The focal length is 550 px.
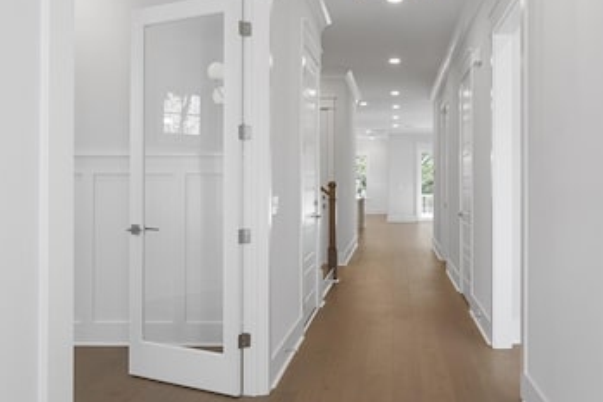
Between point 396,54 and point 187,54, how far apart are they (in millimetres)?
3865

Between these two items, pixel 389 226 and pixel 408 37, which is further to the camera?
pixel 389 226

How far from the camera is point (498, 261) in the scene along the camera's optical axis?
12.4 feet

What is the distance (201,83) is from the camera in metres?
3.38

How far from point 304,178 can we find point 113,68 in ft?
5.39

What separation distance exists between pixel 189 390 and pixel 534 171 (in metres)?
2.29

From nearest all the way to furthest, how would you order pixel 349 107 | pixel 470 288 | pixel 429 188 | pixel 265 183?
pixel 265 183 < pixel 470 288 < pixel 349 107 < pixel 429 188

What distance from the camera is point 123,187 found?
4.19 m

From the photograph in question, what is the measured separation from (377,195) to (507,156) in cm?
1343

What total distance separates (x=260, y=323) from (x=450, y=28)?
3.82m

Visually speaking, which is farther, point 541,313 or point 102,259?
point 102,259

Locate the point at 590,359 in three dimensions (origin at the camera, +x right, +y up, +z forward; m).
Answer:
(1.07, -0.59, 1.90)

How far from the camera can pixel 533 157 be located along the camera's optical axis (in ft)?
8.72

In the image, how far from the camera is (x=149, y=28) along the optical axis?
3.48m

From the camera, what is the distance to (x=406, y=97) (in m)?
9.95

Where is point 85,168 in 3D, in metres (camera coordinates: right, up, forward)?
(-1.50, 0.24, 4.22)

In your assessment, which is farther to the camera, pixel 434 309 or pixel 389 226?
pixel 389 226

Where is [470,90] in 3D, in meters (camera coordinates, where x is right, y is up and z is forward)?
(1.52, 0.99, 4.68)

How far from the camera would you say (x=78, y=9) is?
4154 millimetres

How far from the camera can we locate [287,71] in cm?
382

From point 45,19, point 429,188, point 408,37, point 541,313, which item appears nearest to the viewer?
point 45,19

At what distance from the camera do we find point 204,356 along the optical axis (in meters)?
3.30

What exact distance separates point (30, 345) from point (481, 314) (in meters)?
3.76
